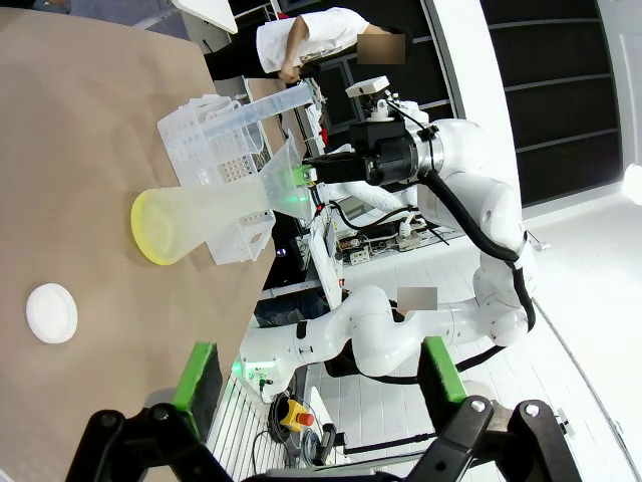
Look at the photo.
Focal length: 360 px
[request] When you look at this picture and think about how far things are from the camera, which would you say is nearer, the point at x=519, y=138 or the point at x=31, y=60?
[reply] The point at x=31, y=60
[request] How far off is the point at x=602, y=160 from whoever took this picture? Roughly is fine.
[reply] 436 cm
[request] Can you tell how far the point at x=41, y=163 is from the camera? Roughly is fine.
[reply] 28 cm
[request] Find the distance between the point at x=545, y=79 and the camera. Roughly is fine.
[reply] 392 cm
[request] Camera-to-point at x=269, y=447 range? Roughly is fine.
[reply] 89 cm
